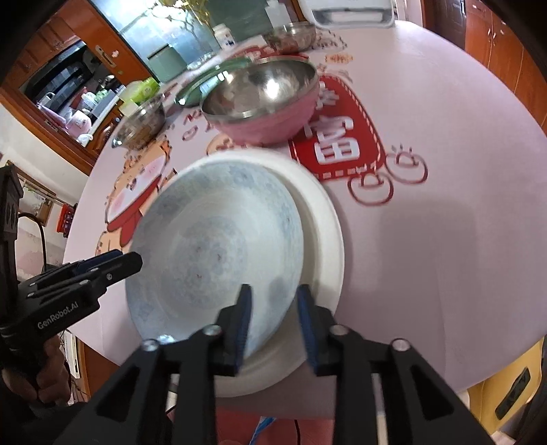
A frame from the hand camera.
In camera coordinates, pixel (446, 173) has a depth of 0.139 m.
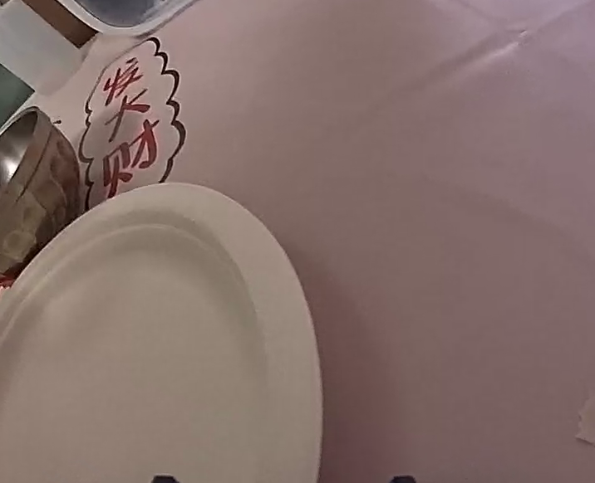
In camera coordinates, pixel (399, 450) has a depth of 0.124 m.
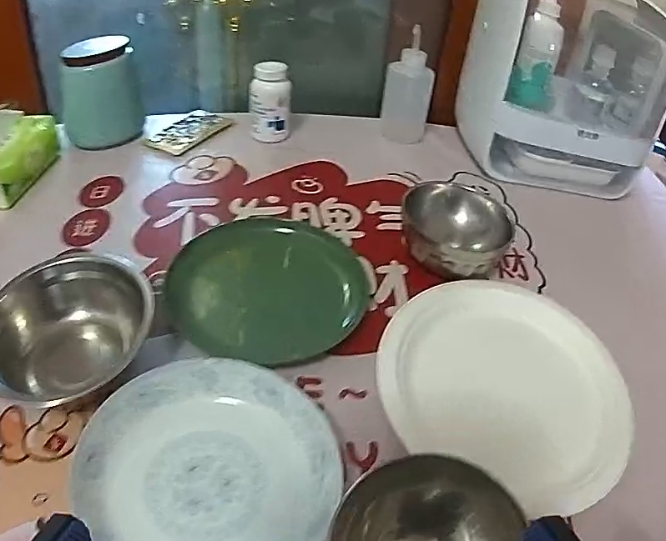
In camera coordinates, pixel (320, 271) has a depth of 0.468 m.
